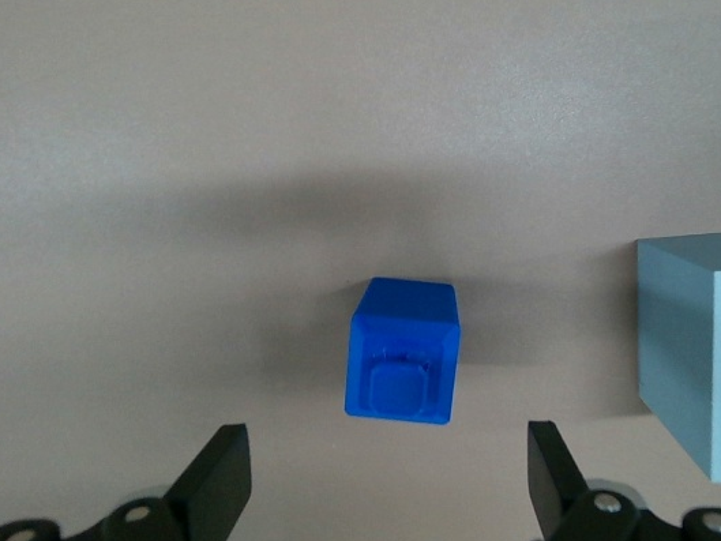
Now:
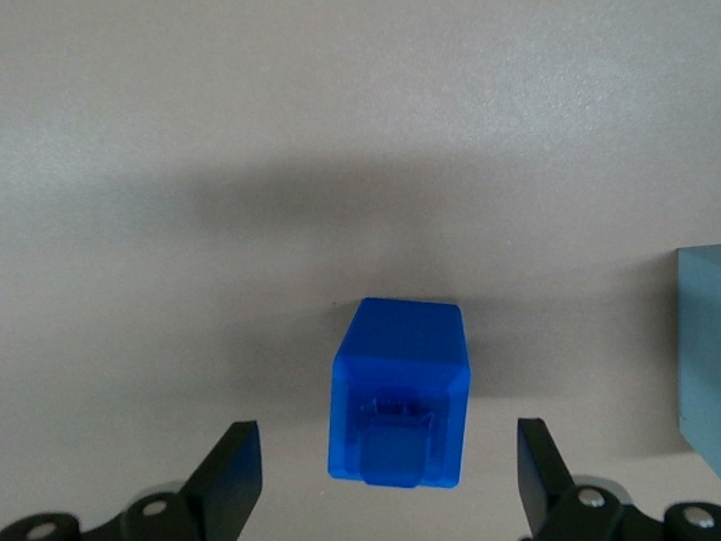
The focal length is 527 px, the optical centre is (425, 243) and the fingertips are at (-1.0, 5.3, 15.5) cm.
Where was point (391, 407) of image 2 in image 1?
[397, 355]
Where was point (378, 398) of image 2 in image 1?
[387, 348]
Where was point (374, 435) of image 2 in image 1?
[383, 374]
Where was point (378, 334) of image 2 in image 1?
[386, 302]
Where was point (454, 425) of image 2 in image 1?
[446, 372]
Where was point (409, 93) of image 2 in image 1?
[414, 106]
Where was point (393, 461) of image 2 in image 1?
[397, 397]
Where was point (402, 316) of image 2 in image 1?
[405, 291]
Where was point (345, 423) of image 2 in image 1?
[360, 368]
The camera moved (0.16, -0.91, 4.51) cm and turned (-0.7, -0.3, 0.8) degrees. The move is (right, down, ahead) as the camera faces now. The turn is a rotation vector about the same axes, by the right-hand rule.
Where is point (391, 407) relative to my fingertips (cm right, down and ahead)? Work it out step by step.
In image 1: (397, 355)
Lens distortion: small
Without the rotation = (397, 355) rotated by (0.7, 0.3, -0.8) degrees = (401, 349)
Disparity in y = 349 − 407 = -58 px
Pixels from centre = 349 − 243 = 106 px
Depth = (focal length × move down − pixels from centre × move ahead) ÷ disparity = (527 × (-0.91) − 106 × 4.51) ÷ (-58) = (-479.57 − 478.06) ÷ (-58) = -957.63 ÷ (-58) = 16.5 cm
Right of the camera = (x − centre x) × depth ÷ focal length = (391 − 425) × 16.5 ÷ 527 = -1.1 cm
Down from the camera = (y − centre y) × depth ÷ focal length = (407 − 243) × 16.5 ÷ 527 = 5.1 cm
Offset = (right, down, depth) − fingertips = (-1.1, 5.1, 16.5) − (-1.0, 5.3, 15.5) = (-0.1, -0.2, 1.0) cm
If I closed now, would that point be between the fingertips? maybe
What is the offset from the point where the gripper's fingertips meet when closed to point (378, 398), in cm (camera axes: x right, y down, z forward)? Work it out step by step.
In image 1: (387, 348)
Lens distortion: small
Without the rotation = (387, 348) rotated by (0.7, 0.3, -0.8) degrees = (391, 342)
Disparity in y = 342 − 398 = -56 px
Pixels from centre = 342 − 243 = 99 px
Depth = (focal length × move down − pixels from centre × move ahead) ÷ disparity = (527 × (-0.91) − 99 × 4.51) ÷ (-56) = (-479.57 − 446.49) ÷ (-56) = -926.06 ÷ (-56) = 16.5 cm
Right of the camera = (x − centre x) × depth ÷ focal length = (378 − 425) × 16.5 ÷ 527 = -1.5 cm
Down from the camera = (y − centre y) × depth ÷ focal length = (398 − 243) × 16.5 ÷ 527 = 4.9 cm
Offset = (right, down, depth) − fingertips = (-1.5, 4.9, 16.5) − (-1.0, 5.3, 15.5) = (-0.5, -0.4, 1.0) cm
If I closed now, would that point be between the fingertips? maybe
